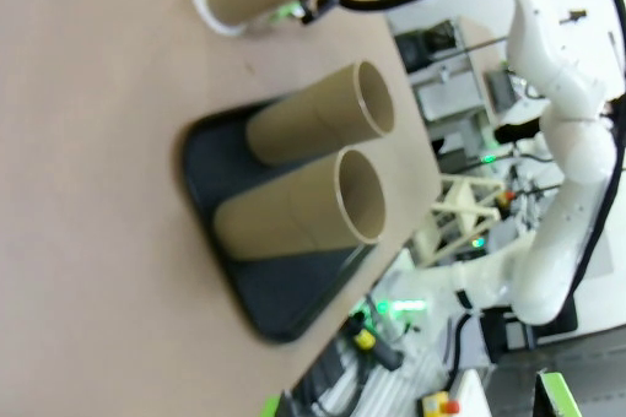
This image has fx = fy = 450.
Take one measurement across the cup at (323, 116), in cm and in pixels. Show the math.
Real size ≈ 17.1 cm
Edge pixels: (248, 145), (389, 92)
Size in pixels = √((389 − 248)² + (145 − 92)²) = 151 px
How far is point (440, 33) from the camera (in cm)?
294.7
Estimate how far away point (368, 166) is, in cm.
41.0
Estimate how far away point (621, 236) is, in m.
3.170
